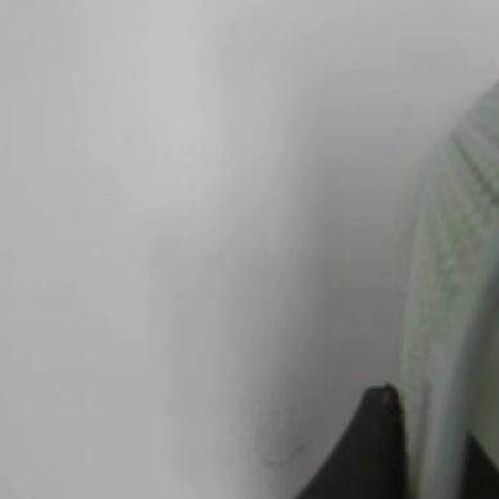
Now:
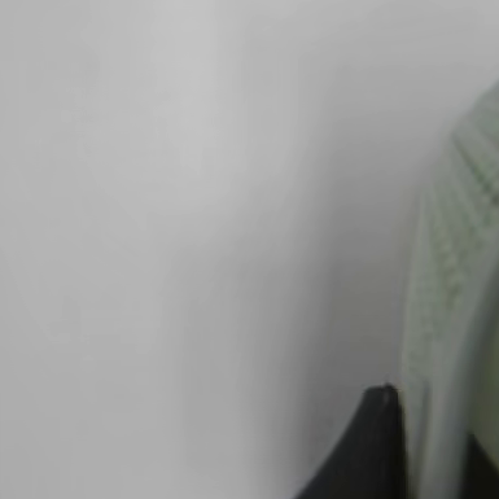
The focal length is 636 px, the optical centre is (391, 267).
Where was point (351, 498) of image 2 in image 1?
on the gripper
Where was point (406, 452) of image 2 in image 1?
on the gripper
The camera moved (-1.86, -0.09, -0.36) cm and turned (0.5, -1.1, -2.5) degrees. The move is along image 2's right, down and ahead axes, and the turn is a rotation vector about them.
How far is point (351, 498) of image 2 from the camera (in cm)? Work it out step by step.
Match in image 1: it moves with the camera, so can't triangulate
Depth ≈ 8.2 cm
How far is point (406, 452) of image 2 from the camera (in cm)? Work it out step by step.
Match in image 1: it moves with the camera, so can't triangulate
Depth ≈ 10.7 cm
